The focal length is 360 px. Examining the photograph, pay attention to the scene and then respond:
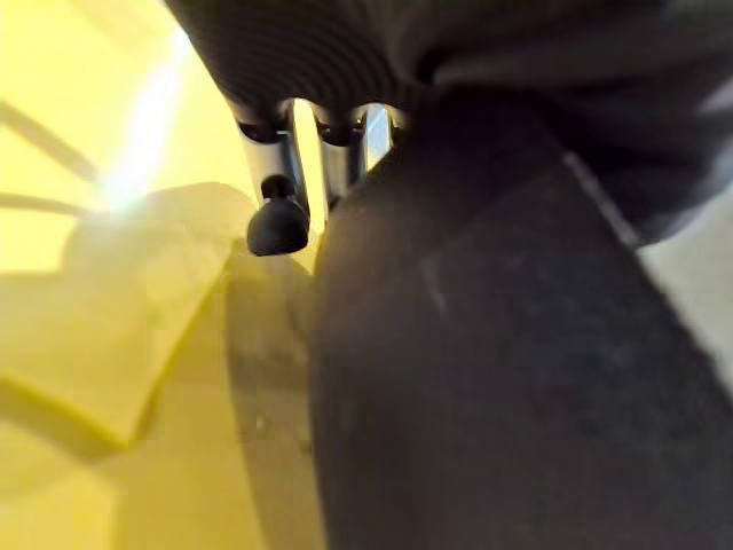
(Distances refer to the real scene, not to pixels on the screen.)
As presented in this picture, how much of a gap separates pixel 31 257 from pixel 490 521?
93 mm

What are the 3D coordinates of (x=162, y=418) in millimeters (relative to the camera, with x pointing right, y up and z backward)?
(-72, -43, -119)

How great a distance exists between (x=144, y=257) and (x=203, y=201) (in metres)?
0.027

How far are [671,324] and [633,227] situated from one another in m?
0.024

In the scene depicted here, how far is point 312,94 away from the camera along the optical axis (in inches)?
2.69

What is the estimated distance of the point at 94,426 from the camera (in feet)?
0.336

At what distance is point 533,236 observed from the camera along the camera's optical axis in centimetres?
4.1

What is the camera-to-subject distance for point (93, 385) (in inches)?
4.07

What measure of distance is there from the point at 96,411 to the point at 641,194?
0.457 ft

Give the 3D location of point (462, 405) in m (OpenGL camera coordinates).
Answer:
(0.010, -0.013, -0.040)

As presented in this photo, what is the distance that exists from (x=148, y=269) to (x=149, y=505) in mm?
70

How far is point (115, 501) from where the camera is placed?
0.244 feet

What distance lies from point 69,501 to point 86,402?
0.084 ft

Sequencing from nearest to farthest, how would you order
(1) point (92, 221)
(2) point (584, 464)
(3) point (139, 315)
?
(2) point (584, 464)
(1) point (92, 221)
(3) point (139, 315)

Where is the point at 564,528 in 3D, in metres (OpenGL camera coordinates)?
(0.021, -0.026, -0.039)

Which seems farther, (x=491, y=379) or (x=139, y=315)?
(x=139, y=315)

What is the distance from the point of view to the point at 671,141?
0.040 meters

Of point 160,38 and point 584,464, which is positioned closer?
point 584,464

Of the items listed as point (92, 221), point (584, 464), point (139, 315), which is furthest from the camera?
point (139, 315)

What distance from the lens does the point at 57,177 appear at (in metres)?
0.076

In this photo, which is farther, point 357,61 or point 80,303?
point 80,303

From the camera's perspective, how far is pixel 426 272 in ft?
0.151

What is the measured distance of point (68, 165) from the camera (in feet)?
0.255
